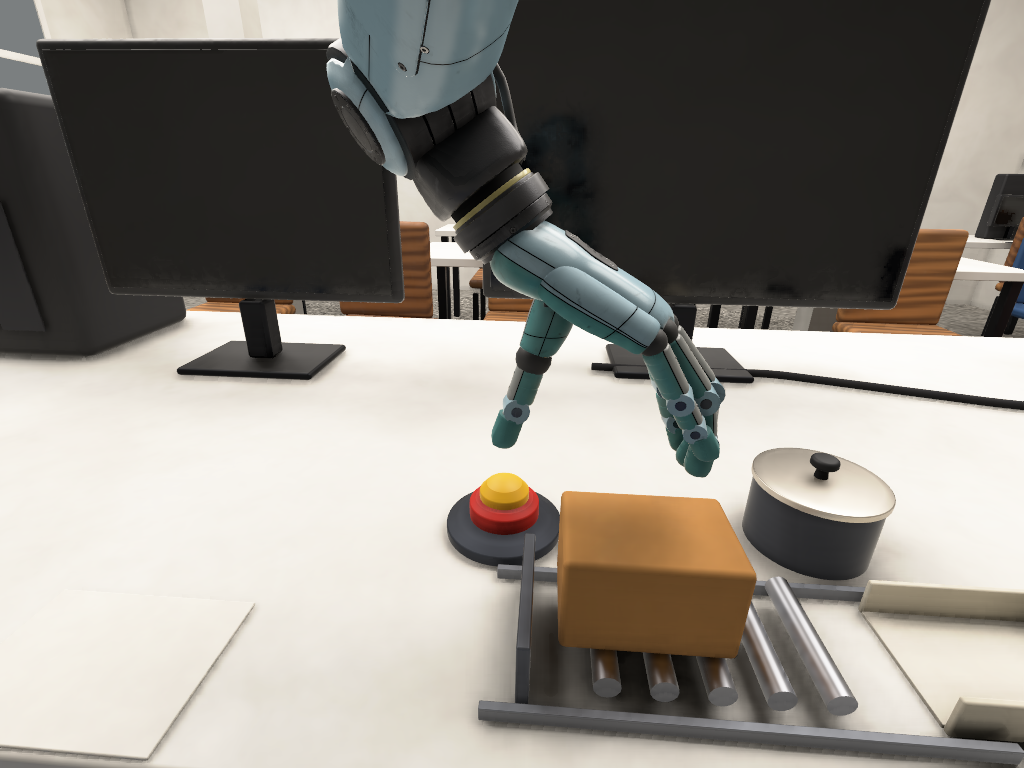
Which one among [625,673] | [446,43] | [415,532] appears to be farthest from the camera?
[415,532]

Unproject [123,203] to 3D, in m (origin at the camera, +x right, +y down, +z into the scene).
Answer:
(-0.692, -0.321, 0.893)

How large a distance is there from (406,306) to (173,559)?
181.2 cm

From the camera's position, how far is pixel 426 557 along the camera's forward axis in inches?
19.80

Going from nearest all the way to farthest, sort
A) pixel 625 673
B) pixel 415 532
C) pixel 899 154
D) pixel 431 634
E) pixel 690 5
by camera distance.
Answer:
pixel 625 673
pixel 431 634
pixel 415 532
pixel 690 5
pixel 899 154

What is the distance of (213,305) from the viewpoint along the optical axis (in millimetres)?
2403

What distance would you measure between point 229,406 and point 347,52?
71.9 cm

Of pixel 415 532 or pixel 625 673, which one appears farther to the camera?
pixel 415 532

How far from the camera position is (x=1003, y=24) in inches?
159.57

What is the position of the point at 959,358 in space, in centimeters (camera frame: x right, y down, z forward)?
(97.5, -5.6, 109.2)

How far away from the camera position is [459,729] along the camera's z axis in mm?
347

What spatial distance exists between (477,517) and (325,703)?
203mm

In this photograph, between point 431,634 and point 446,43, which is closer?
point 446,43

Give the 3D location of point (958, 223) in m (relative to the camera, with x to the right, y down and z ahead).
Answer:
(4.125, -1.483, 4.632)

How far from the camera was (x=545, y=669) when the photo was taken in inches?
15.38

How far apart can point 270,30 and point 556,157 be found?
5.014 meters

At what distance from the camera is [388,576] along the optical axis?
47.8 centimetres

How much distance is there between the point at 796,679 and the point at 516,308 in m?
2.065

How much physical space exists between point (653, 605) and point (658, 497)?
9.1cm

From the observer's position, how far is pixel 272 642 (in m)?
0.410

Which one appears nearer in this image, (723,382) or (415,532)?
(415,532)

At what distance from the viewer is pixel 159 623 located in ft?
1.383

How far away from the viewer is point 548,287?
289mm
